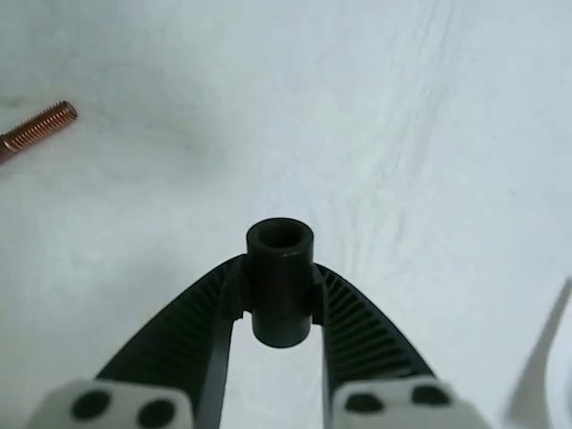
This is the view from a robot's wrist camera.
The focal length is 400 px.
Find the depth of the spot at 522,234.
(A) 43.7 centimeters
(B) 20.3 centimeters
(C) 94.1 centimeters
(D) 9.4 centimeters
B
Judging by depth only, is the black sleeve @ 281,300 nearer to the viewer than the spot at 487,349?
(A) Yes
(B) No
A
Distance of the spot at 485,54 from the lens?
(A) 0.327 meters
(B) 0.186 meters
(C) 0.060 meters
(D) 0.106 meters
B
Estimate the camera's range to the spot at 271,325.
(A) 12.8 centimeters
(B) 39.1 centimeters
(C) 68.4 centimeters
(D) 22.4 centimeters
A
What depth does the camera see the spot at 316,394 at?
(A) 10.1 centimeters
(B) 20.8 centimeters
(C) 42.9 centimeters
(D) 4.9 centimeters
B
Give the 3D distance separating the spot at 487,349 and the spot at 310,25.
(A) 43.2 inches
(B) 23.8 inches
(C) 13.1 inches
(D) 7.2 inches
D
